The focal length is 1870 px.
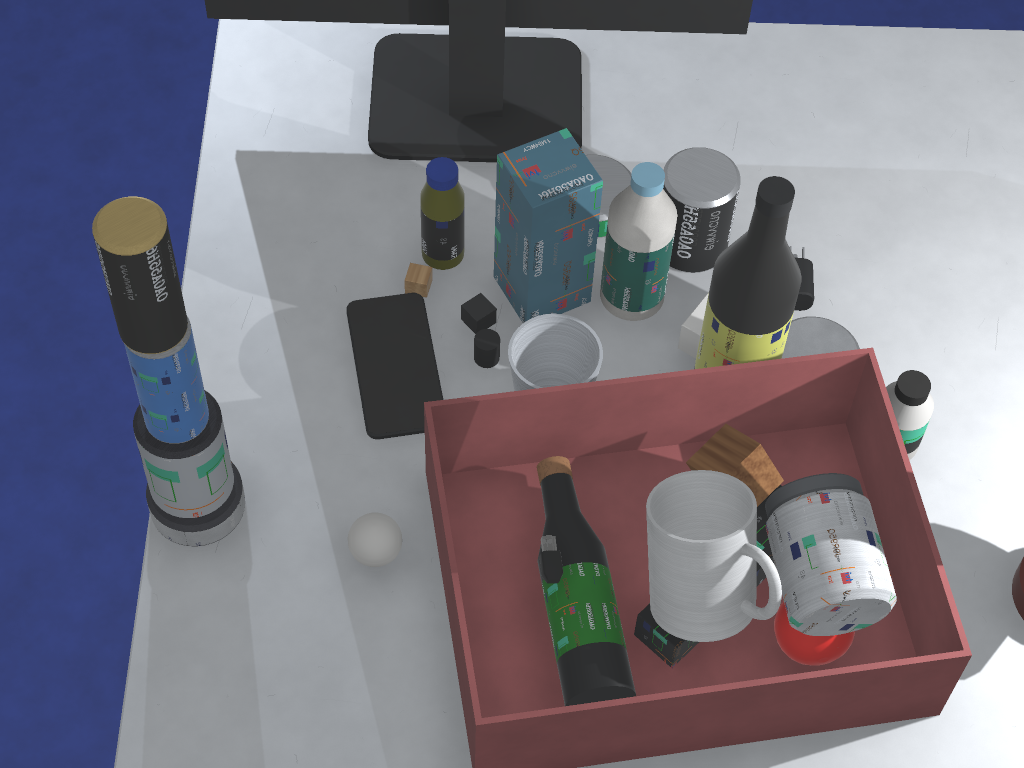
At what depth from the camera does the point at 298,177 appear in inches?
74.50

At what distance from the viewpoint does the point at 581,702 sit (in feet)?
5.075

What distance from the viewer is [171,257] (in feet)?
4.478

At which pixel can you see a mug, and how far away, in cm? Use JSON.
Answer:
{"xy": [706, 571], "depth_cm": 149.2}

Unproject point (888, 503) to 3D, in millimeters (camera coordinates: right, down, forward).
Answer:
(331, 105, 1642)

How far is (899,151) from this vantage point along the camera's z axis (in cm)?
193.1

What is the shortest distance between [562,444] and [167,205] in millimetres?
1394

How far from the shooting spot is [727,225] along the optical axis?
1.792 m

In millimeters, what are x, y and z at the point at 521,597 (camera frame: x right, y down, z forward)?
(8, 187, 1636)

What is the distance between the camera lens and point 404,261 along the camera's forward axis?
1838 millimetres

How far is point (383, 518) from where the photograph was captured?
5.344 feet

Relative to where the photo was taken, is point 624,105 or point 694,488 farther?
point 624,105

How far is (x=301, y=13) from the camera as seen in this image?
1.846m

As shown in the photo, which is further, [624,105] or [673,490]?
[624,105]

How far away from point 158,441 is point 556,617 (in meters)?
0.364

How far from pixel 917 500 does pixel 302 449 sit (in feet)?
1.821

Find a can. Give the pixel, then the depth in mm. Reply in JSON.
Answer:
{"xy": [171, 391], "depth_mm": 1479}

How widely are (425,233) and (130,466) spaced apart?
1008mm

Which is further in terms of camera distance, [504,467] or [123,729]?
[504,467]
